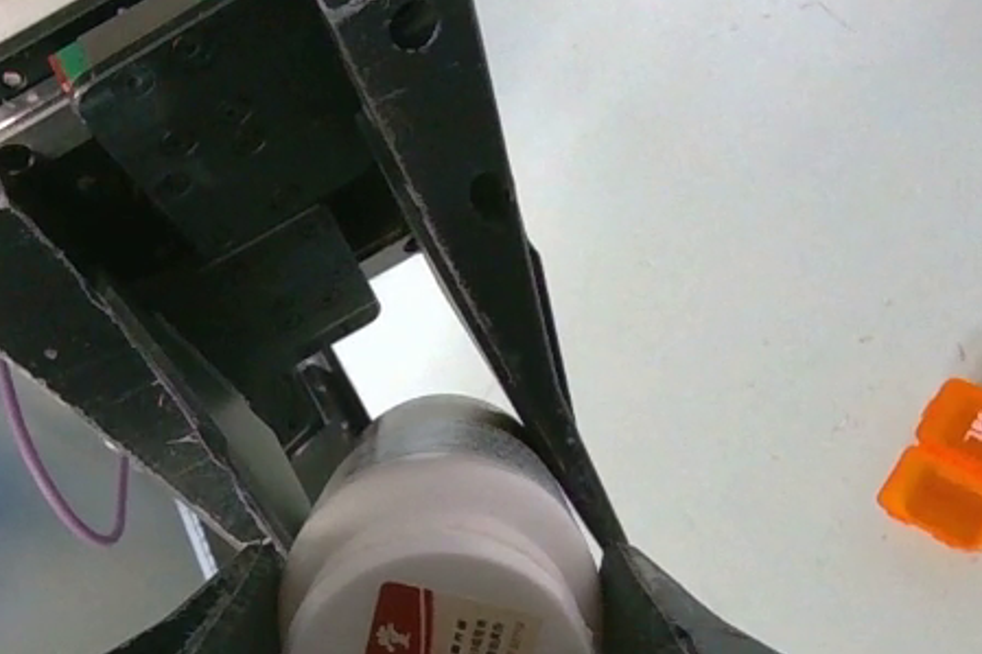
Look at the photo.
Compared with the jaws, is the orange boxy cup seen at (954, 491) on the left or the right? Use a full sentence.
With the gripper as reference, the orange boxy cup seen at (954, 491) sits to the right.

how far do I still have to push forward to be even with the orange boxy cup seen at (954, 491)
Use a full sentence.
The approach-axis offset between the TCP and the orange boxy cup seen at (954, 491) is 5.1 in.

